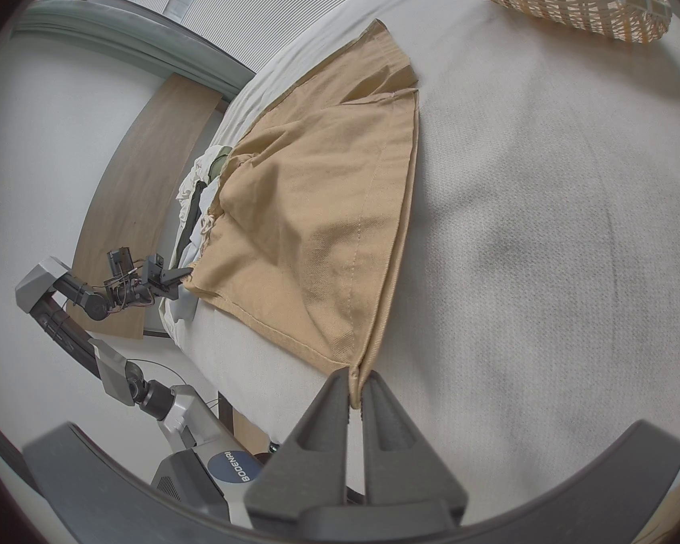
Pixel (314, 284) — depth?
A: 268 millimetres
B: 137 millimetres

B: 137 millimetres

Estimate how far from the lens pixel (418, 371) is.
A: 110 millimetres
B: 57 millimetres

A: 110 millimetres

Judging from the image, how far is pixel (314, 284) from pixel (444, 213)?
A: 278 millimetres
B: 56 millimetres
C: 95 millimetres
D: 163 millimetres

C: 95 millimetres

